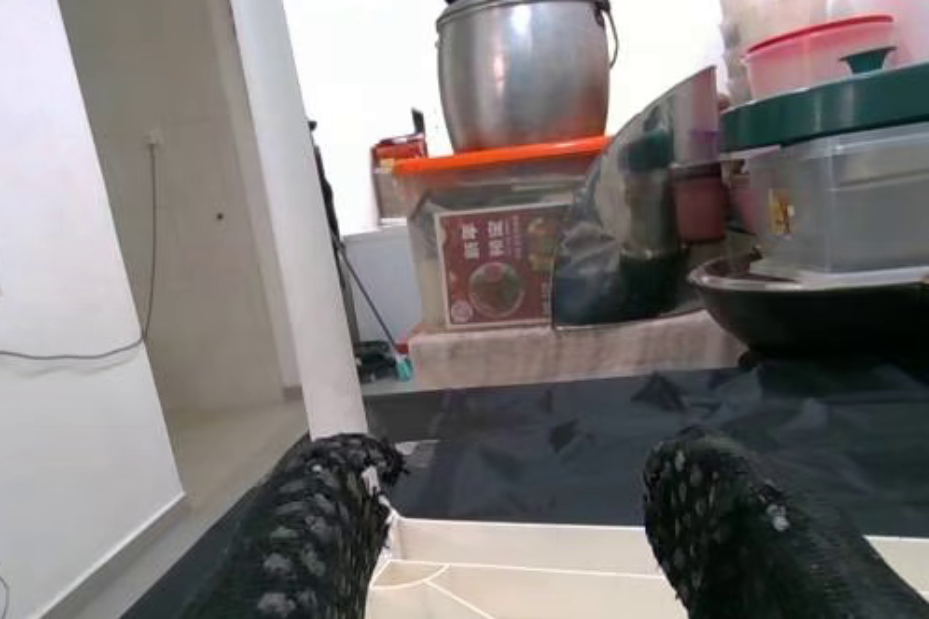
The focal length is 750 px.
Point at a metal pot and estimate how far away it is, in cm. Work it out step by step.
Pixel: (523, 49)
Edge pixels: (439, 75), (609, 56)
Apparent size = √((609 - 439)² + (75 - 56)²) = 171 px
True size ≈ 25.3 cm
Depth = focal length · true size / apparent size = 750 · 25.3 / 171 = 111.0 cm
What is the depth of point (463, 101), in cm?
111.8
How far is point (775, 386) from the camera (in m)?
0.686
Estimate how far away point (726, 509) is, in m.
0.080
